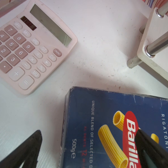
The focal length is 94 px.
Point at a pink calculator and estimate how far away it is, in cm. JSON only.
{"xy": [25, 46], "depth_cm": 17.5}
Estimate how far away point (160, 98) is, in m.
0.18
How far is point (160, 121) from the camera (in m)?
0.17
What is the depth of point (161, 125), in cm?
16.7
